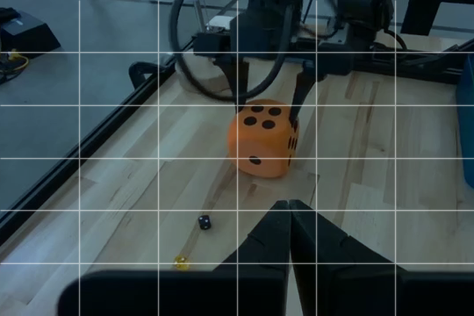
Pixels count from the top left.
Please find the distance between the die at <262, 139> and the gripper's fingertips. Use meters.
0.239 meters
